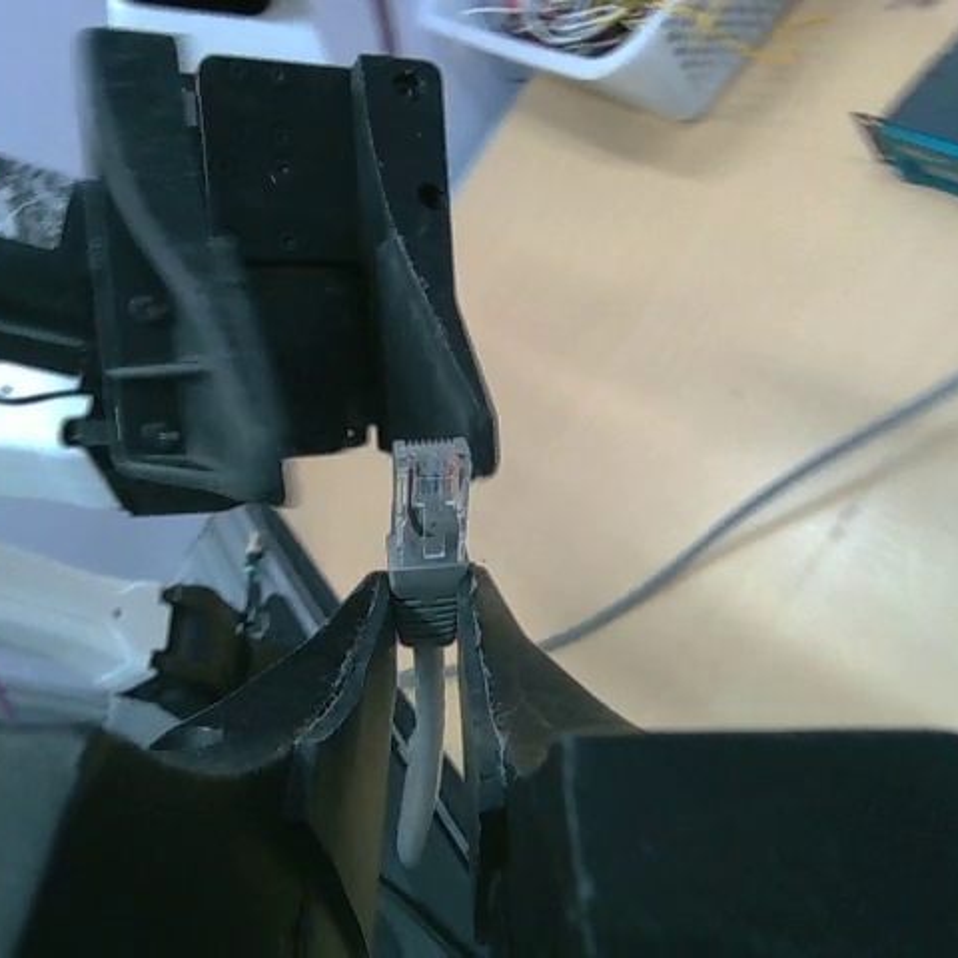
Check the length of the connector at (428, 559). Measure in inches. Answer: 1.4
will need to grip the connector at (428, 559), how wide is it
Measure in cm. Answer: 1.3
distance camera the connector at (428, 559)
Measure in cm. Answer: 13.4
